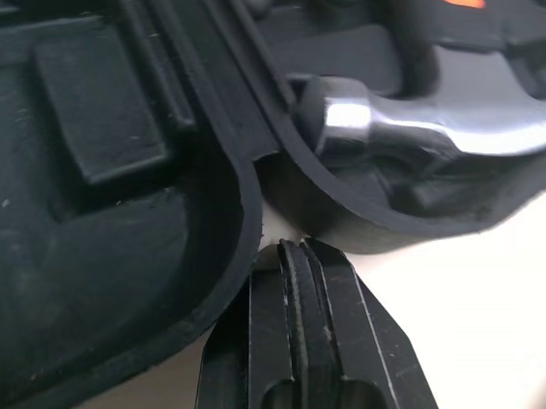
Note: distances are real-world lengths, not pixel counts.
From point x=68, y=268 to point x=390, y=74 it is 10.0 cm.
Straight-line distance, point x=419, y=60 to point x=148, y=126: 7.6 cm.
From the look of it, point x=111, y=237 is 9.0 cm from the camera.
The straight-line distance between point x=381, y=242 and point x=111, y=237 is 6.4 cm.
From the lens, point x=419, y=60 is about 10.7 cm away.
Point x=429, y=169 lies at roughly 9.4 cm from the camera.
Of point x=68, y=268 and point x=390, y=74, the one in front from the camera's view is point x=68, y=268.
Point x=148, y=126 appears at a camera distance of 9.1 cm.
